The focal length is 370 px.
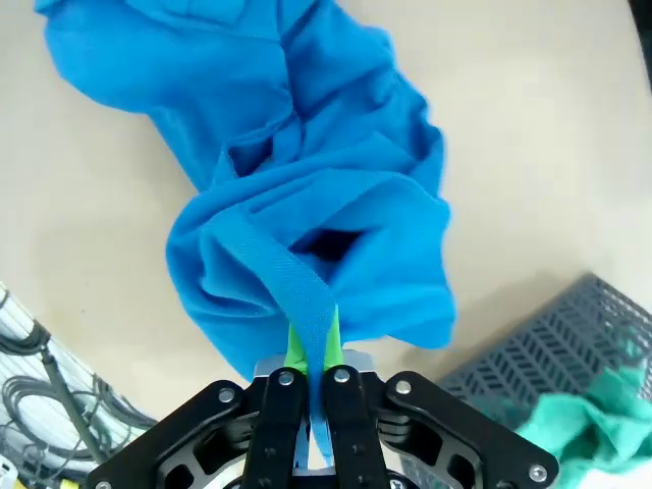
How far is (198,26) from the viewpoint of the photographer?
13.2cm

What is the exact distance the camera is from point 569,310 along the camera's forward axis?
0.310 meters

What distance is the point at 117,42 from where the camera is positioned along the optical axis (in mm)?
132

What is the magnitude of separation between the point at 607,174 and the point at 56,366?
2.281 ft

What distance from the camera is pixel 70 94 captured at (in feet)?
0.586

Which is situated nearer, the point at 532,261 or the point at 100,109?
the point at 100,109

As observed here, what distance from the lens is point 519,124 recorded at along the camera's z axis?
0.778ft

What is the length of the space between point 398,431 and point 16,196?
0.281m

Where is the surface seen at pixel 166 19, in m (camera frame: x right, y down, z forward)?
(-0.069, -0.101, 0.127)

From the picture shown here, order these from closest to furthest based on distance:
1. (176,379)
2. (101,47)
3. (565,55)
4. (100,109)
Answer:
(101,47) < (100,109) < (565,55) < (176,379)

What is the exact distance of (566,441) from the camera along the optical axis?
219 mm

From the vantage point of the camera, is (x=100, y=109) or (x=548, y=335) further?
(x=548, y=335)

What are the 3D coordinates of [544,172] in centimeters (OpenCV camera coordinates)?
(17.8, -6.6, 26.0)

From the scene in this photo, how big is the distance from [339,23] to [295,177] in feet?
0.264

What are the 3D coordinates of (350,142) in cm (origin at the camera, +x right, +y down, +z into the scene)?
(1.3, -5.5, 17.8)

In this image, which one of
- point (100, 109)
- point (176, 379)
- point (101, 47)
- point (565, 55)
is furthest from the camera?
point (176, 379)

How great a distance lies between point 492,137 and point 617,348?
0.216 m

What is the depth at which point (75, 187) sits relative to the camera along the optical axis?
208 millimetres

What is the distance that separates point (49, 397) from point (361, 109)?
0.639m

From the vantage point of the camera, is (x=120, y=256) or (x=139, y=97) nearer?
(x=139, y=97)

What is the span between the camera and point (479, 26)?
0.199m

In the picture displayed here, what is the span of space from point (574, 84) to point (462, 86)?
0.110 m

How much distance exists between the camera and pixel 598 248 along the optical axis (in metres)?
0.312
